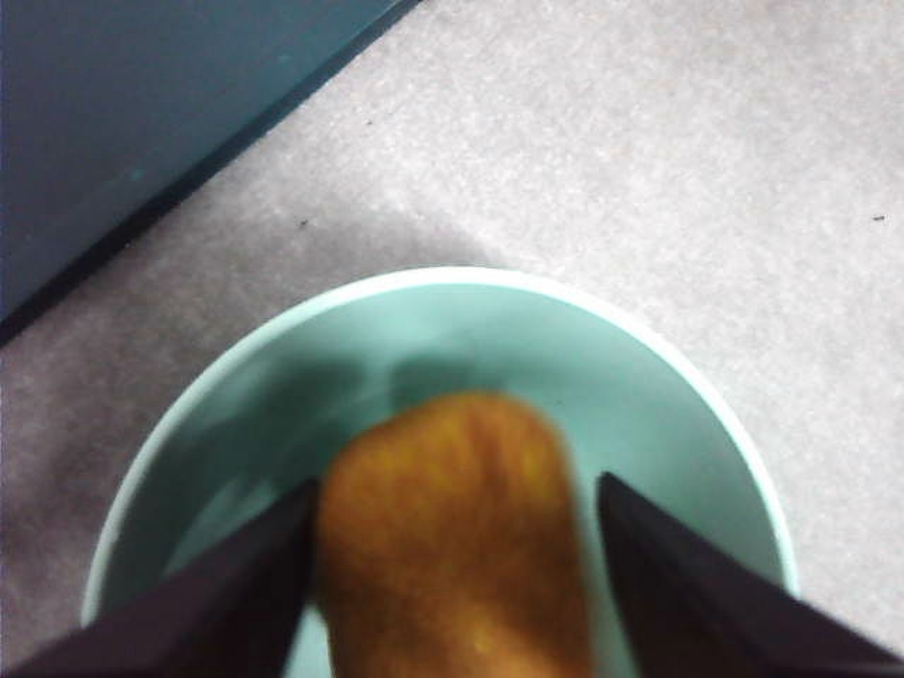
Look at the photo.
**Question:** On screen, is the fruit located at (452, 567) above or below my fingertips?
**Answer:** below

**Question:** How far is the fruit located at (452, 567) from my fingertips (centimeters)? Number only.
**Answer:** 2.4

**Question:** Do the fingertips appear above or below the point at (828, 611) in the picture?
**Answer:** above

